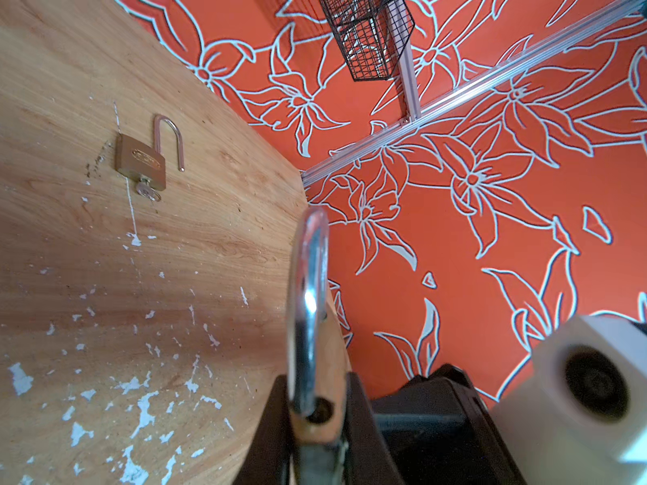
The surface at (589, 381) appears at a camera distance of 102mm.
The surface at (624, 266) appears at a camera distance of 596mm.
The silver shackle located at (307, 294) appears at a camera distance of 56mm.
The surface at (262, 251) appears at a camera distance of 518mm.
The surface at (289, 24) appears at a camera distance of 512mm.
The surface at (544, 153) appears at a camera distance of 695mm.
